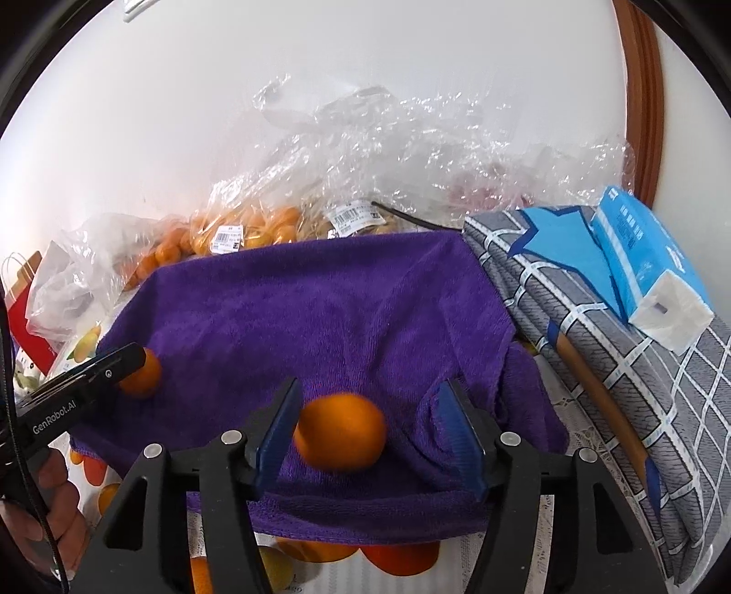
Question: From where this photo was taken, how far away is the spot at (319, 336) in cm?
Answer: about 19.8 cm

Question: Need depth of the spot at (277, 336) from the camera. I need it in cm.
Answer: about 20.3 cm

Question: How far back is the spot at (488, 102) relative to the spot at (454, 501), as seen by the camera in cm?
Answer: about 19.3 cm

